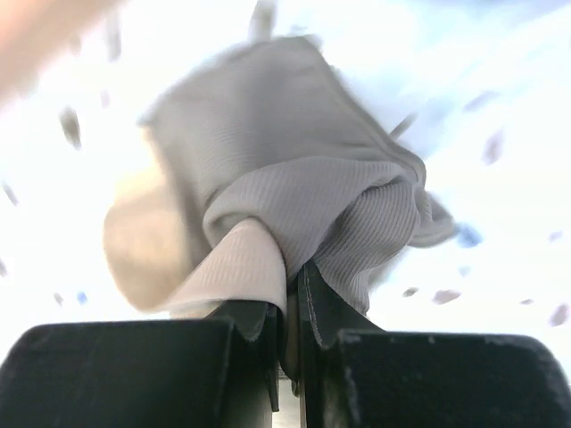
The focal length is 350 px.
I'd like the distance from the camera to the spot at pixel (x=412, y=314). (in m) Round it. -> About 0.24 metres
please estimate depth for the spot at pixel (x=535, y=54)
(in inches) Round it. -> About 7 inches
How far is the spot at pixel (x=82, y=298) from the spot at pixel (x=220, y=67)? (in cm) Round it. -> About 20 centimetres
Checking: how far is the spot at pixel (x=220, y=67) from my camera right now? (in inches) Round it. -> About 8 inches
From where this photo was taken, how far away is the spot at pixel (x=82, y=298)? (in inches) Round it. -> About 10 inches
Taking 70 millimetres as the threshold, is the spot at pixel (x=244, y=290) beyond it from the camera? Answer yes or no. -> Yes
